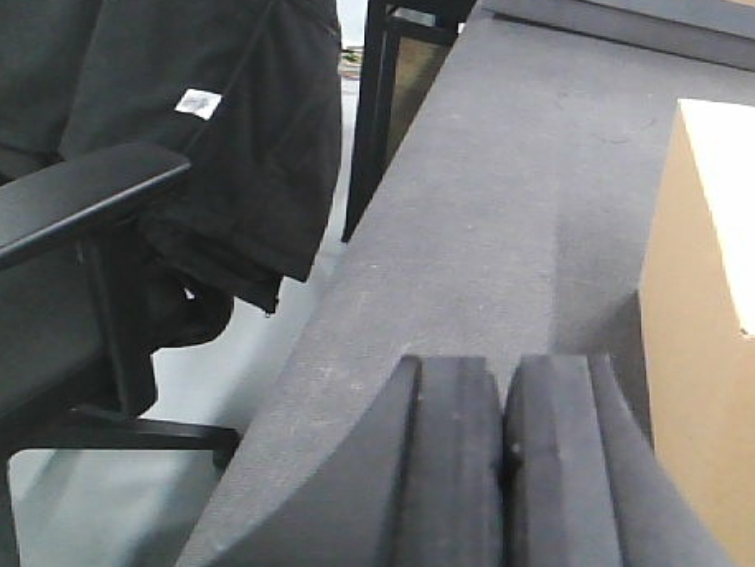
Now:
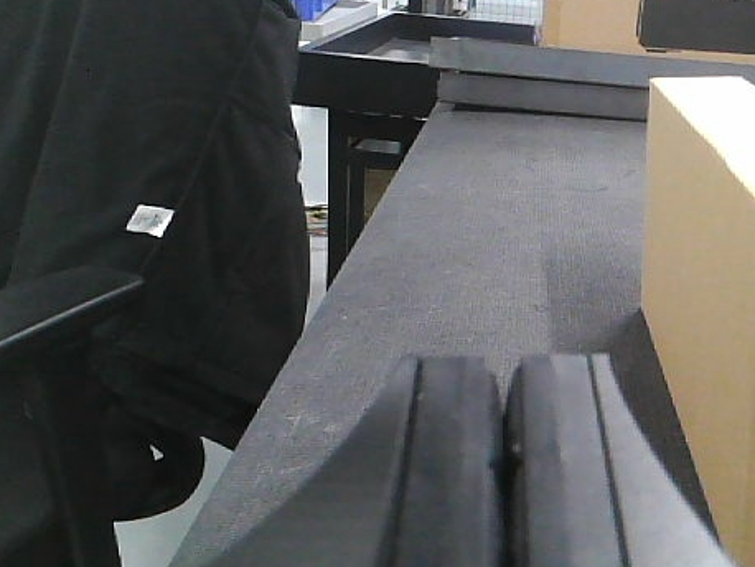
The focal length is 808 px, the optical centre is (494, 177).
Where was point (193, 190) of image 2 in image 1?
[240, 78]
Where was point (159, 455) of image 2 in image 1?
[191, 296]
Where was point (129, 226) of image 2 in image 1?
[178, 107]
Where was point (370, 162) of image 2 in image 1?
[406, 31]
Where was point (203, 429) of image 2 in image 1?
[236, 289]
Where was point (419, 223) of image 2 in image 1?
[449, 164]
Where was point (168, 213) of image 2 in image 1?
[216, 98]
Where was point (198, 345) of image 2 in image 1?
[234, 219]
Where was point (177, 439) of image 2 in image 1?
[208, 289]
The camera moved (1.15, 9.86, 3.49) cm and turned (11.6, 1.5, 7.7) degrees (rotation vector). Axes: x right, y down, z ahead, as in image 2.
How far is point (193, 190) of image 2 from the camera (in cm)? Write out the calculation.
Same point in image 1: (240, 78)
Lens distortion: small
With the camera's turn undone = (240, 78) rotated by (-11.6, -1.5, -7.7) degrees = (216, 278)
Disparity in y = 278 - 190 = 88 px
Pixels from centre = 278 - 177 = 101 px
Depth = (focal length * move down - pixels from centre * move ahead) / disparity = (808 * 9.86 - 101 * 3.49) / 88 = (7966.88 - 352.49) / 88 = 7614.39 / 88 = 86.5 cm
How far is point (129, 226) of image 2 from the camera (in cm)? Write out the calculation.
Same point in image 1: (178, 107)
Lens distortion: small
With the camera's turn undone = (178, 107) rotated by (-11.6, -1.5, -7.7) degrees = (155, 316)
Disparity in y = 316 - 226 = 90 px
Pixels from centre = 316 - 177 = 139 px
Depth = (focal length * move down - pixels from centre * move ahead) / disparity = (808 * 9.86 - 139 * 3.49) / 90 = (7966.88 - 485.11) / 90 = 7481.77 / 90 = 83.1 cm
